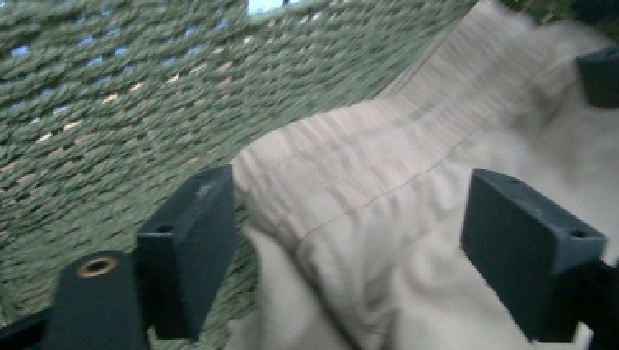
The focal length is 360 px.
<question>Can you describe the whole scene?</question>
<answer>A pale cloth item with a gathered, ribbed band lies rumpled next to a green woven surface with small gaps in it. Dark gripper jaws appear on the left and right sides of the view, and the picture is somewhat blurry.</answer>
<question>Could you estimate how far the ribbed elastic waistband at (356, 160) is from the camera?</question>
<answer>~14.8 centimetres</answer>
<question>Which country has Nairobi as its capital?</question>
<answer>Nairobi is the capital of Kenya.</answer>
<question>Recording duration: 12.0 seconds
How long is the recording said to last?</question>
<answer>12.0 seconds</answer>
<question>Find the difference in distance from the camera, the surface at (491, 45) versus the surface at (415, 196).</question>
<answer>~3.3 centimetres</answer>
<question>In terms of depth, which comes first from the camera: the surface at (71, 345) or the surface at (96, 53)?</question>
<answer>the surface at (71, 345)</answer>
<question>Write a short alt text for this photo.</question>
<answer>Dark gripper jaws are positioned around a pale, gathered piece of fabric beside a green woven surface.</answer>
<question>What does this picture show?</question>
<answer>It shows a close-up of crumpled light-coloured fabric between the dark jaws of a gripper, with a green woven material behind it.</answer>
